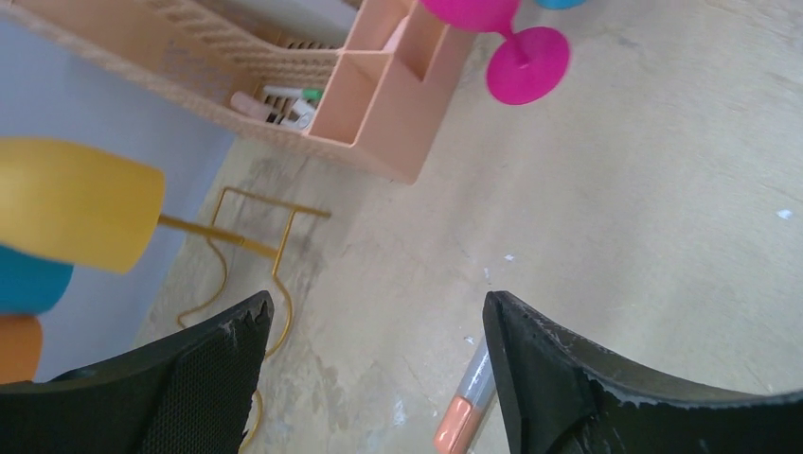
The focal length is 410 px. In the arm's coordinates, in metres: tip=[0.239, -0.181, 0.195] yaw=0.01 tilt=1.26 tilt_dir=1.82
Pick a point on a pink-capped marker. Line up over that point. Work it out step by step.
Pink-capped marker: pixel (464, 407)
Going straight down, the gripper lands at: (543, 338)
Offset right in the image ≈ -0.056 m
Offset up in the image ≈ -0.046 m
Image right, in the arm's axes = (cos(yaw), sin(yaw)) = (cos(0.01), sin(0.01)) = (1.000, 0.010)
Image up, in the arm's axes = (-sin(yaw), cos(yaw)) = (-0.010, 1.000)
Move = offset right · image right + offset up · image up = -0.056 · (1.000, 0.010) + (-0.046) · (-0.010, 1.000) = (-0.056, -0.047) m
Target = tip + move = (0.239, -0.181) + (-0.056, -0.047) = (0.183, -0.228) m
Length of the move = √((-0.056)² + (-0.047)²) = 0.073 m
Lined up before moving (within 0.02 m)? 0.073 ≥ 0.02, so no
